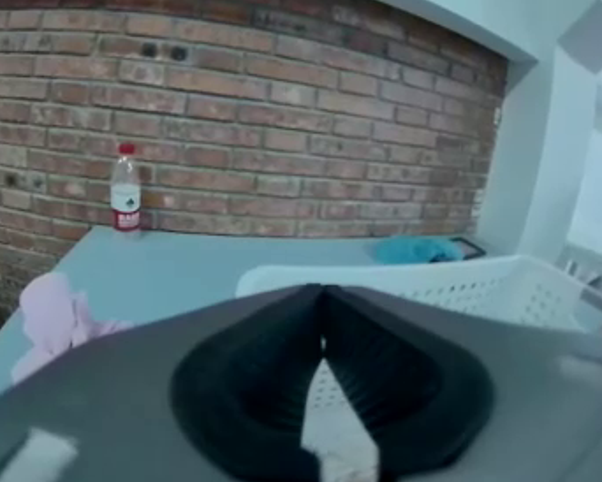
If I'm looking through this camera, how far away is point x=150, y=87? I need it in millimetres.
I'd say 494 millimetres.
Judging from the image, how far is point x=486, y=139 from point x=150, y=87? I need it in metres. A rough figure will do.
Around 1.07 metres.
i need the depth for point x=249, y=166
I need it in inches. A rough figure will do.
Estimated at 25 inches.
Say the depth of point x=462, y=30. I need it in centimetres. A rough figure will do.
It's 51 centimetres away.
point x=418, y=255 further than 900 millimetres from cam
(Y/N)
N.
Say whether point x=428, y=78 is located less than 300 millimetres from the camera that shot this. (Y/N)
N.
